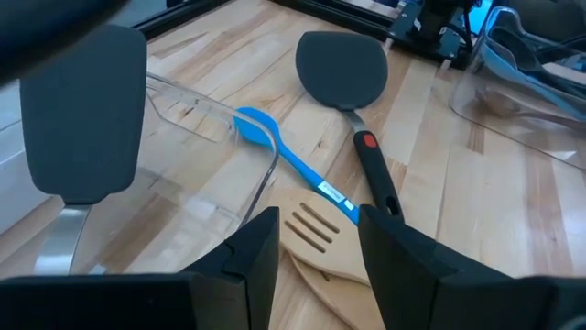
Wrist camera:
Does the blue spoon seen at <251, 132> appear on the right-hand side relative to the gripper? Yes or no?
No

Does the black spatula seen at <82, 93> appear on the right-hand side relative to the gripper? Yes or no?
No

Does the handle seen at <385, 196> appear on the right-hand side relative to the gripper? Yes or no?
Yes

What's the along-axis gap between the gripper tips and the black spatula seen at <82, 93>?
Around 10.6 cm

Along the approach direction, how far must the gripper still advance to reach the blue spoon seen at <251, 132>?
Around 22.0 cm

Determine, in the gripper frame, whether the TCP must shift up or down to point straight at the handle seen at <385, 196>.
Down

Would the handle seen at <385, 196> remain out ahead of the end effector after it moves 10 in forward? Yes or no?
No

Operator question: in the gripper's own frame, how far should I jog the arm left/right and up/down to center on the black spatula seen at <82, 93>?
Left 15.3 cm, up 3.5 cm

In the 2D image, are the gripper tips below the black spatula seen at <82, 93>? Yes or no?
Yes

